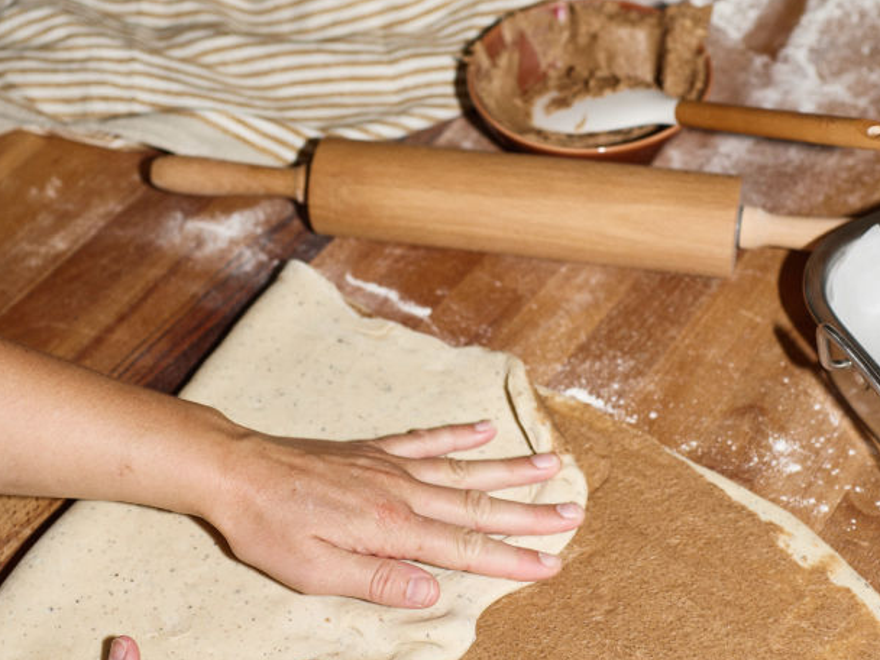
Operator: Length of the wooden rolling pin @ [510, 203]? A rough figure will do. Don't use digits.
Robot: Three hundred ninety-four millimetres
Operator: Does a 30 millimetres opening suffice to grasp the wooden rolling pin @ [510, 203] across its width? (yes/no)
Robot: No
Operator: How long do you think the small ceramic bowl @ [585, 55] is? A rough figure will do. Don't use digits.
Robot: One hundred forty-nine millimetres
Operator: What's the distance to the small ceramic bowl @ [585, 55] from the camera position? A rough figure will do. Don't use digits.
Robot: One thousand ninety-four millimetres
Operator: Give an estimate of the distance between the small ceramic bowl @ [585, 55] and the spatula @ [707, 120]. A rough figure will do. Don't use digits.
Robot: One hundred twenty-two millimetres
